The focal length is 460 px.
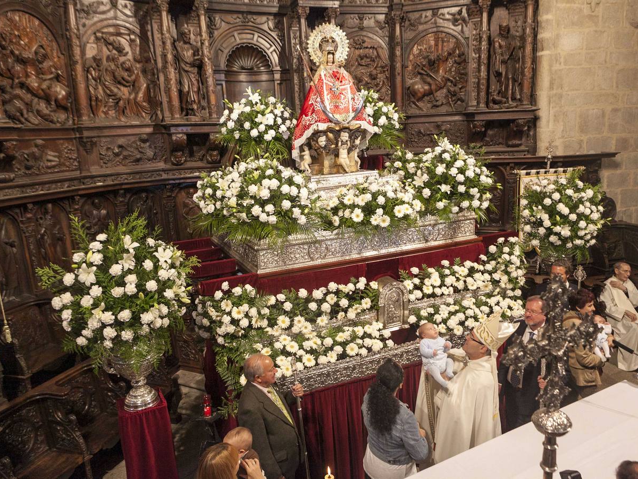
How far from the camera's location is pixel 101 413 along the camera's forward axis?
195 inches

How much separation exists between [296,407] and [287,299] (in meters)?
1.24

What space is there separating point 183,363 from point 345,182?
11.1 ft

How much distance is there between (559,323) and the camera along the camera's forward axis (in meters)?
2.10

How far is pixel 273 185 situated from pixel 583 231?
4.34 m

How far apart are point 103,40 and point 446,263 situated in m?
6.67

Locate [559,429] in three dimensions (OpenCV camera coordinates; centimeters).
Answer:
(104, 82, 196)

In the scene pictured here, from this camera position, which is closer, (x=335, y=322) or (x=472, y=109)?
(x=335, y=322)

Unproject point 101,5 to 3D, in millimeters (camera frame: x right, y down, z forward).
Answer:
(-3589, -3874, 7712)

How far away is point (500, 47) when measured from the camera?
8.98 m

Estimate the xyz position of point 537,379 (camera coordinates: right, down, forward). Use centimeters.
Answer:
(195, 125, 406)

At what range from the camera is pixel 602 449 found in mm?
2952

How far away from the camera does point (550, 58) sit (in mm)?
8701

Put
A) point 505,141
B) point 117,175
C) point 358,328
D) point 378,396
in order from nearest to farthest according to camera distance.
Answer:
point 378,396 < point 358,328 < point 117,175 < point 505,141

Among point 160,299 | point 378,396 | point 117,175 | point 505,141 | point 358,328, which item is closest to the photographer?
point 378,396

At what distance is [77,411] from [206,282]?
1759 millimetres

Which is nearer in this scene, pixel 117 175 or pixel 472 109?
pixel 117 175

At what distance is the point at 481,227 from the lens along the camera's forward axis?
9448 millimetres

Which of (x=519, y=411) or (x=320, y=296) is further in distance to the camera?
(x=320, y=296)

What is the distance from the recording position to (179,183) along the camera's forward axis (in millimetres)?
8655

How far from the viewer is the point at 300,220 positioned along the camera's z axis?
514cm

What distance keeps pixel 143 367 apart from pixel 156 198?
5199 mm

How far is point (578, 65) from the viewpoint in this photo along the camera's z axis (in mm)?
8657
